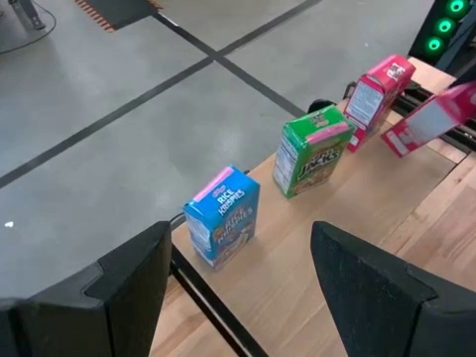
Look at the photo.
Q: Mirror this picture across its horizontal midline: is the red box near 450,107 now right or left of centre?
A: Right
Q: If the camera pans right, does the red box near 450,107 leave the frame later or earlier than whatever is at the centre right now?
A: Later
